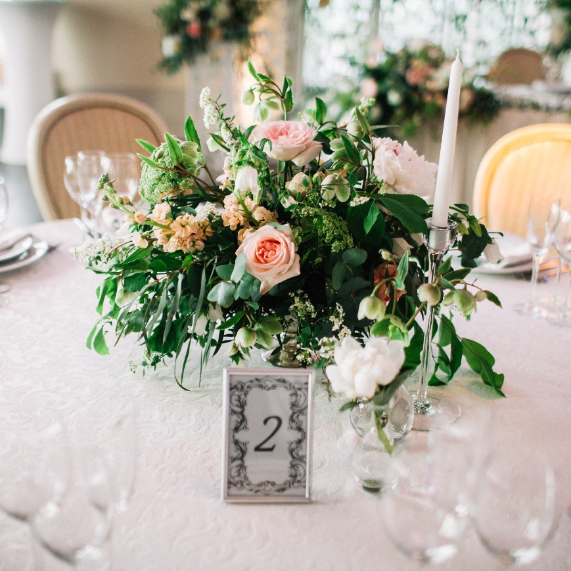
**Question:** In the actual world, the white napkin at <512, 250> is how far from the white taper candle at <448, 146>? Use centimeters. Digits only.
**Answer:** 70.2

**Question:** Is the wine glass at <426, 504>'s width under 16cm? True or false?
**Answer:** true

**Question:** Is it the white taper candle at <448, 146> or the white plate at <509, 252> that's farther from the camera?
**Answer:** white plate

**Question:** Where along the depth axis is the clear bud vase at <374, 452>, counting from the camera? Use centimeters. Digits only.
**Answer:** 102.3

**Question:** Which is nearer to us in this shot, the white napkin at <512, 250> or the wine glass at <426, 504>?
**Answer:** wine glass

